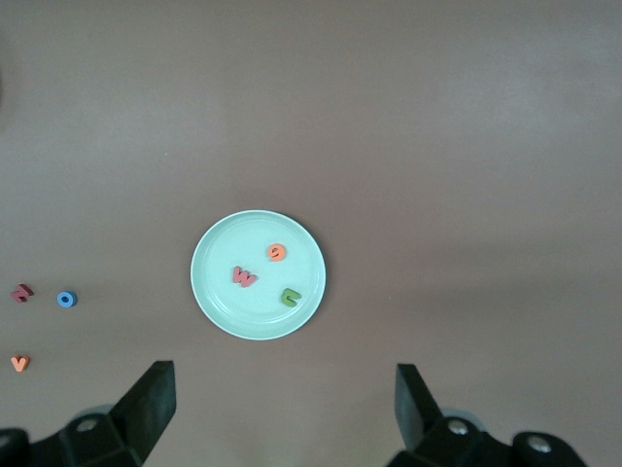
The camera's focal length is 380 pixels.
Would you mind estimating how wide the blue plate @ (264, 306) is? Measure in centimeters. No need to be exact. 20 centimeters
